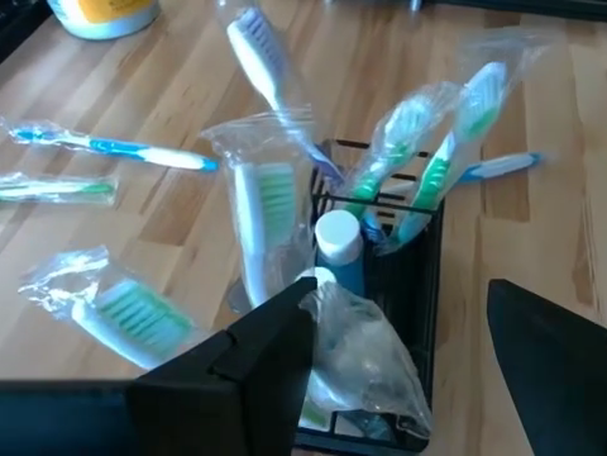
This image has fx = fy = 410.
[INFO] the toothbrush at (30, 134) left/right from fingers: Left 31.5 centimetres
[INFO] tool-frame up/down offset to the toothbrush at (30, 134): Up 1.2 centimetres
